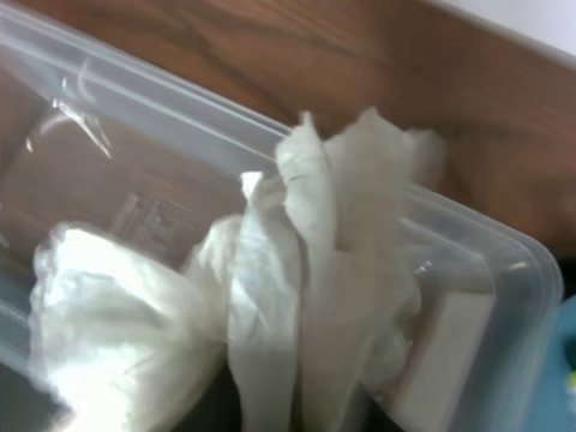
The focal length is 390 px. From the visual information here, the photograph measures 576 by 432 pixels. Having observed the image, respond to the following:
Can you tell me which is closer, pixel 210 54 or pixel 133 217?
pixel 133 217

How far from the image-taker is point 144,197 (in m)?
0.262

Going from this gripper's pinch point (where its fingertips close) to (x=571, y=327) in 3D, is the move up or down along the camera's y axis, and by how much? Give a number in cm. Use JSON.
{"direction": "down", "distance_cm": 2.7}

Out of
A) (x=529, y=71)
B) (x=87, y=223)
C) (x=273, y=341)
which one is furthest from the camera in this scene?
(x=529, y=71)

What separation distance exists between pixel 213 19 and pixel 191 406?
0.965ft

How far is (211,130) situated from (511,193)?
208 mm

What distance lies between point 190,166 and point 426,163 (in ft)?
0.529

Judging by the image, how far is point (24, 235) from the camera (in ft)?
0.845

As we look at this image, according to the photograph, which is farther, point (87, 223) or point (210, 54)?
point (210, 54)

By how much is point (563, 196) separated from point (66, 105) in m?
0.347

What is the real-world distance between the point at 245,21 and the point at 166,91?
0.264ft

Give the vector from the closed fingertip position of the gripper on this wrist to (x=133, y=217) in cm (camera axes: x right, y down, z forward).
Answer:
(-10.1, -3.3, 16.4)

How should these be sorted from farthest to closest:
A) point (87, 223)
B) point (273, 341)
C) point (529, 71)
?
point (529, 71) > point (87, 223) > point (273, 341)

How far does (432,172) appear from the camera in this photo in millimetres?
266

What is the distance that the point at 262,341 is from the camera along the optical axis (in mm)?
74

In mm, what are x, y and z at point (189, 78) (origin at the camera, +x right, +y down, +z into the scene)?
(-72, -100, 282)

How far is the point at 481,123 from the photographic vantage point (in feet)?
0.894

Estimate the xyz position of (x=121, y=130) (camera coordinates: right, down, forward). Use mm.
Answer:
(-117, -60, 271)

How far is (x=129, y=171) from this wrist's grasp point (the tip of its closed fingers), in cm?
21.2

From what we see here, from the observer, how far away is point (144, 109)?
0.900 feet

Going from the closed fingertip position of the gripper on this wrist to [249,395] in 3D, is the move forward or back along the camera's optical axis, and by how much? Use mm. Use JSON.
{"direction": "back", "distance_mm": 24}

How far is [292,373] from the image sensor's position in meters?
0.072

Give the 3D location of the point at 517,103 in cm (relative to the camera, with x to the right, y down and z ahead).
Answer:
(16.2, -7.9, 27.5)

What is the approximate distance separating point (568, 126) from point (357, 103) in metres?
0.147

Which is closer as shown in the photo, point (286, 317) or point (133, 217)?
point (286, 317)

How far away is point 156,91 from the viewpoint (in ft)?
0.914

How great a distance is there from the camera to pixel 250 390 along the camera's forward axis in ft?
0.233
